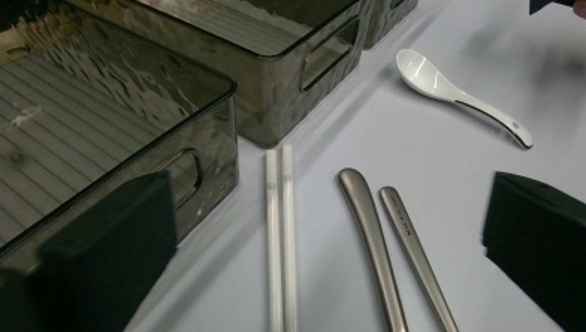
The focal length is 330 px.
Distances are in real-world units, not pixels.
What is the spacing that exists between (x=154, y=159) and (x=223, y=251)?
0.075 meters

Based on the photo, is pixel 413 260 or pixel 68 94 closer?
pixel 413 260

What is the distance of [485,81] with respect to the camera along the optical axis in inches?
12.38

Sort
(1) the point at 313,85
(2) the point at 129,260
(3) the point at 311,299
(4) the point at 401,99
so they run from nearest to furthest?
1. (2) the point at 129,260
2. (3) the point at 311,299
3. (1) the point at 313,85
4. (4) the point at 401,99

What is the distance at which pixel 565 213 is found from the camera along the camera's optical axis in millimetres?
64

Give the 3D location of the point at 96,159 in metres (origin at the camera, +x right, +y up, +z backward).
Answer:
(-0.133, 0.005, -0.221)

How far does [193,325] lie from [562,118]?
341 millimetres

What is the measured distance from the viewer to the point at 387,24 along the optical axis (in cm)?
34.5

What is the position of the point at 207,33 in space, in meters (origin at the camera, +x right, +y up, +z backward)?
(-0.051, 0.078, -0.191)

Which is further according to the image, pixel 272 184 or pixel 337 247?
pixel 272 184

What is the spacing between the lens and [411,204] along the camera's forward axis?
21.7cm

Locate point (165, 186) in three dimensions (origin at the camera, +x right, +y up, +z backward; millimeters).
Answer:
(-32, -5, -81)

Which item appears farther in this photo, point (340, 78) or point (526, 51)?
point (526, 51)

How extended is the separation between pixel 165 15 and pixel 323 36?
102mm

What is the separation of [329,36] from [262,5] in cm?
17.0

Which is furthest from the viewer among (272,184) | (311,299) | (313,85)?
(313,85)

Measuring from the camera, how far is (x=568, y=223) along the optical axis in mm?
63

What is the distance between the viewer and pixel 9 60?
0.280 meters

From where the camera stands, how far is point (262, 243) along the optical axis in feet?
0.635

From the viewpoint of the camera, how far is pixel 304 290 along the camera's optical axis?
0.178m

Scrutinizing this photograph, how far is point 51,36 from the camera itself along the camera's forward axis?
9.87 inches

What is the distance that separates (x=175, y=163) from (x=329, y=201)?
10.4 centimetres

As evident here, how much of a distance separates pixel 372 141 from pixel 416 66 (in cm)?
9.3
